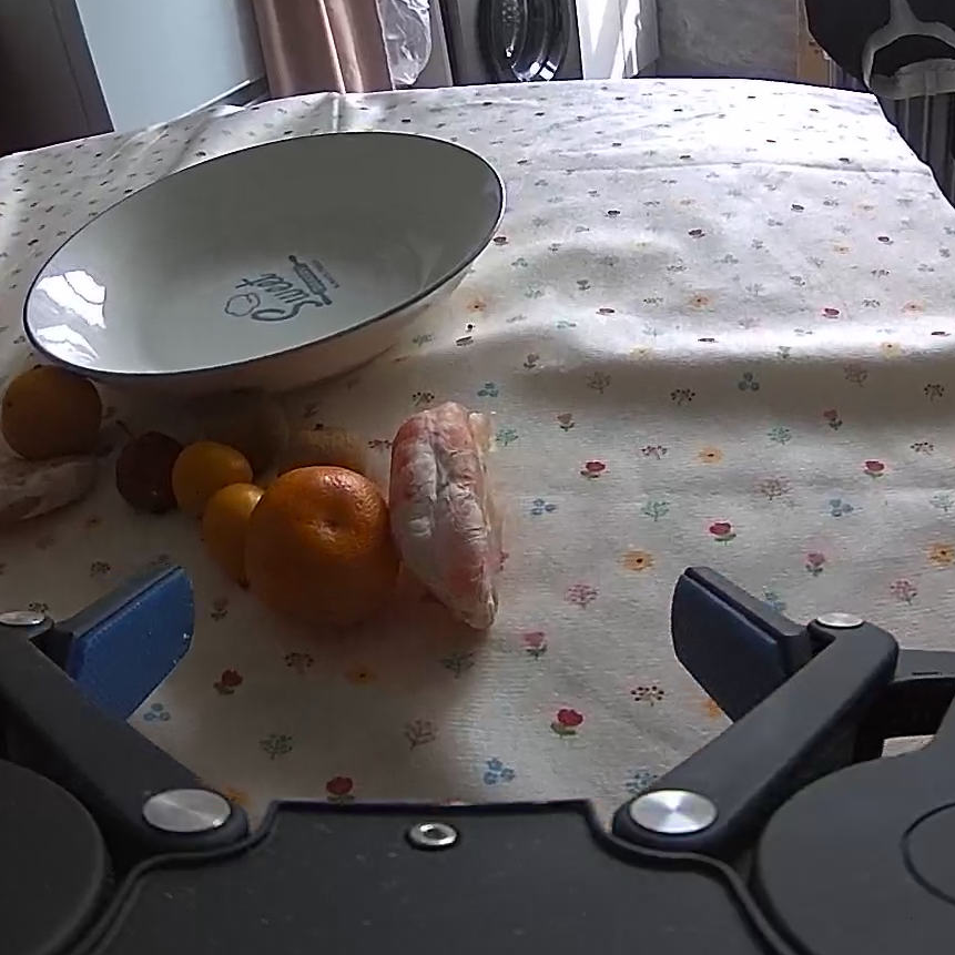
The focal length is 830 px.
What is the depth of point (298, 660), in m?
0.205
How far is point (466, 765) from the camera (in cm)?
17.4
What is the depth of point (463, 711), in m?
0.187
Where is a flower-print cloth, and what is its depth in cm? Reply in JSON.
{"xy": [731, 336], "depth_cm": 28.3}
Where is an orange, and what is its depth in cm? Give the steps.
Position in the image: (318, 531)
Edge pixels: (321, 466), (321, 625)
Span in the image = 625 - 466 = 159 px
Actual span: about 4.1 cm
Depth = focal length * actual span / span in the image = 830 * 4.1 / 159 = 21.4 cm
